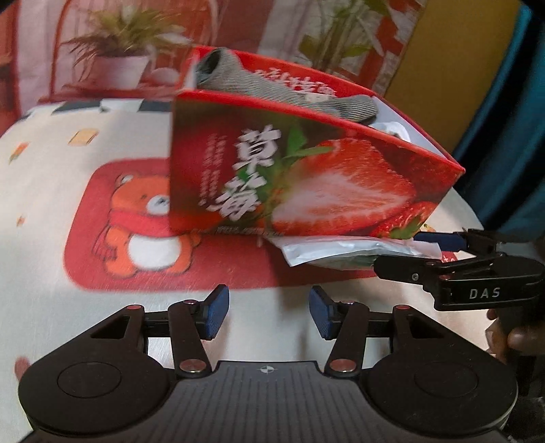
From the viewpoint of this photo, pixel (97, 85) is 44.6 centimeters away.
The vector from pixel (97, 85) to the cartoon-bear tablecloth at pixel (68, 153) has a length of 35.4 centimeters.
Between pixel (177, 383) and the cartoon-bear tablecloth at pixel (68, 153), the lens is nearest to pixel (177, 383).
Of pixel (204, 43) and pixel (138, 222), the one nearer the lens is pixel (138, 222).
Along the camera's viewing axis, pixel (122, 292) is 16.6 centimeters out.
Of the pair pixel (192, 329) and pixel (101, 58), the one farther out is pixel (101, 58).
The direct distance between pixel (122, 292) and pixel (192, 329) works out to 12.2 centimeters.
